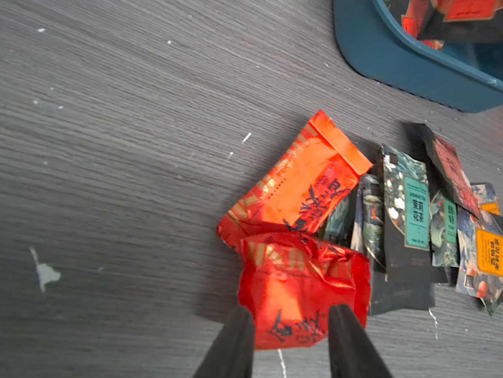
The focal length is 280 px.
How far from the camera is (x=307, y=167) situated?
0.184 metres

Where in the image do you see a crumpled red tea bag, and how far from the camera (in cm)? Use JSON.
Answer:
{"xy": [303, 283], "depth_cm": 15.7}

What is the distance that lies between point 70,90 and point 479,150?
39.3cm

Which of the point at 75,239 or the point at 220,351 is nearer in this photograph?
the point at 220,351

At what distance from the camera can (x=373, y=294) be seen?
7.07 inches

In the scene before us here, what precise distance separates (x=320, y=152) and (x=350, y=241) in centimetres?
6.2

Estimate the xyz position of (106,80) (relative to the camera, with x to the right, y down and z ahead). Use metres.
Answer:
(-0.086, -0.062, 0.175)

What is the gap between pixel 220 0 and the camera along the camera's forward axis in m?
0.212

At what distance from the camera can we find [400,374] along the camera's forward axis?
20.5cm

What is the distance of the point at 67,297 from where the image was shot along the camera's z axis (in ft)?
0.498

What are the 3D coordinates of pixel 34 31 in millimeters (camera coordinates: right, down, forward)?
(-122, -84, 167)

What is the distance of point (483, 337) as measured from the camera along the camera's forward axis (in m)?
0.241

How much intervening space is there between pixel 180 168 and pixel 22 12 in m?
0.119

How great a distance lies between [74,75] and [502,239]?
37.2 centimetres

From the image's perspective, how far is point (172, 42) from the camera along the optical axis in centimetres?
19.3

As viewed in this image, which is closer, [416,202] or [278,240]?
[278,240]

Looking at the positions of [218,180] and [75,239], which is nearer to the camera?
[75,239]

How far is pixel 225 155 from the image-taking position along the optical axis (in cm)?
19.1
